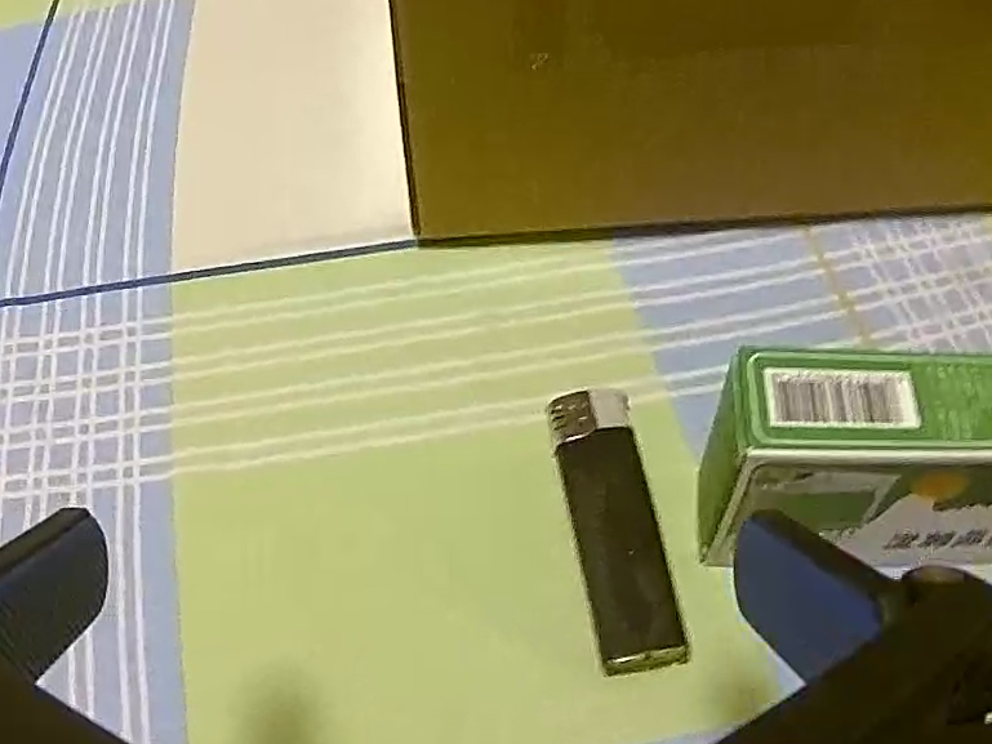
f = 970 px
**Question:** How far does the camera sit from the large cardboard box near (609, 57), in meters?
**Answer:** Maybe 0.26 m.

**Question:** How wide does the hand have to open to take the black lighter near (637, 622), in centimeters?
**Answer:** 2 cm or so.

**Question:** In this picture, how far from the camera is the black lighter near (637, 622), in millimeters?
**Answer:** The black lighter near (637, 622) sits about 228 mm away.

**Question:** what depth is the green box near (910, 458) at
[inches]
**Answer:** About 8 in.

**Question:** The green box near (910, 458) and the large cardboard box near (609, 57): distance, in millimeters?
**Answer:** approx 134 mm

